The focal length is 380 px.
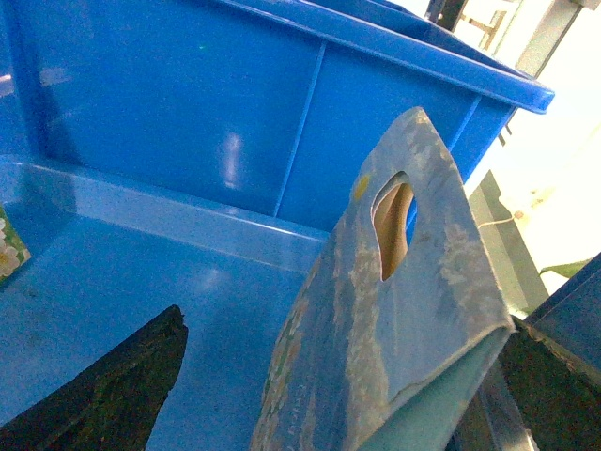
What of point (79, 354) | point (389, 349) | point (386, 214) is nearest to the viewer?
point (389, 349)

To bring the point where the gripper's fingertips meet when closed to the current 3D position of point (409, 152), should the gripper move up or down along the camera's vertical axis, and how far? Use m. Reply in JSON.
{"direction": "up", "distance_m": 0.051}

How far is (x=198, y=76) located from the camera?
23.8 cm

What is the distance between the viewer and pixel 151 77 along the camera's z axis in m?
0.24

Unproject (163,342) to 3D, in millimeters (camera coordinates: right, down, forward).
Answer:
(-32, 25, 84)

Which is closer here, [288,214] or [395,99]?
[395,99]

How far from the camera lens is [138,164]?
0.932 feet

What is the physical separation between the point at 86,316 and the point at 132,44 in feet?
0.55

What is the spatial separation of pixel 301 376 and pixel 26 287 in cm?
19.0

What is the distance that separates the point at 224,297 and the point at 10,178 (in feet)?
0.61

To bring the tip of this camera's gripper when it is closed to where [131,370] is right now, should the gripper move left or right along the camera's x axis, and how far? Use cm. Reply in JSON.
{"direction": "left", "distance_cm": 4.4}

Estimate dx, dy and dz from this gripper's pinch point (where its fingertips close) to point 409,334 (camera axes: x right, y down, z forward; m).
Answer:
(0.012, -0.002, -0.026)

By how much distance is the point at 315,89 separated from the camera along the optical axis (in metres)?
0.24

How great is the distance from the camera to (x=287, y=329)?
0.21 m

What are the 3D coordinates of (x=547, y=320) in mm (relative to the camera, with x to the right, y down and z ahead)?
(136, 50, 210)

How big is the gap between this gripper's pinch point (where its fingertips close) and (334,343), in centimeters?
2.5

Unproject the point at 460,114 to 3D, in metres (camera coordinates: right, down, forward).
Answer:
(0.096, -0.075, 0.235)

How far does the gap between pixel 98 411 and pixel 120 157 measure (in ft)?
0.84

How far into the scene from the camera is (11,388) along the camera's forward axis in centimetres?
18.4

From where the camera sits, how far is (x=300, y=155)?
0.27m

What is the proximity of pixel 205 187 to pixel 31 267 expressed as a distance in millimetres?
125

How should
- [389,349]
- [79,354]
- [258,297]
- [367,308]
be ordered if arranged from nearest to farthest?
1. [389,349]
2. [367,308]
3. [79,354]
4. [258,297]

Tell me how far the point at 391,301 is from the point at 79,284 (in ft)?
0.73

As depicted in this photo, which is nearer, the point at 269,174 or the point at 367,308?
the point at 367,308

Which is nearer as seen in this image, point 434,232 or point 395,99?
point 434,232

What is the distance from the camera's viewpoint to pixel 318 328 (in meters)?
0.15

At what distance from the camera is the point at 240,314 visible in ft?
0.82
